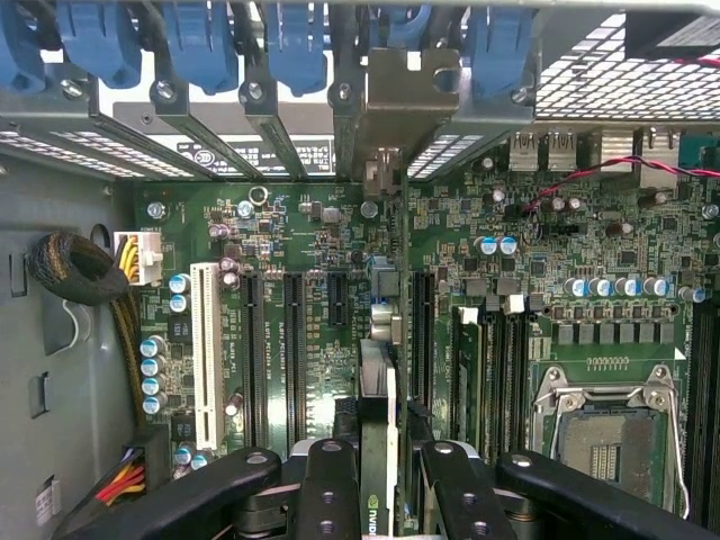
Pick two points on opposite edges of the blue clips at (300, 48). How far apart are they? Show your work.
Physical span ~ 1.1 cm
Endpoints: (267, 50), (323, 48)
Span in pixels = sqrt((323 - 267)**2 + (50 - 48)**2) = 56 px
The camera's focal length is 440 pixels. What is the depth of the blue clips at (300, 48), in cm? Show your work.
Distance = focal length * physical span / span in pixels = 440 * 1.1 / 56 = 8.6 cm
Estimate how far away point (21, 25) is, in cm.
8.8
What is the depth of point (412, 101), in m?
0.100
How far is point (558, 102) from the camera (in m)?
0.153
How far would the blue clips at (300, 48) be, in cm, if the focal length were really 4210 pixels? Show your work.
Distance = focal length * physical span / span in pixels = 4210 * 1.1 / 56 = 82.7 cm
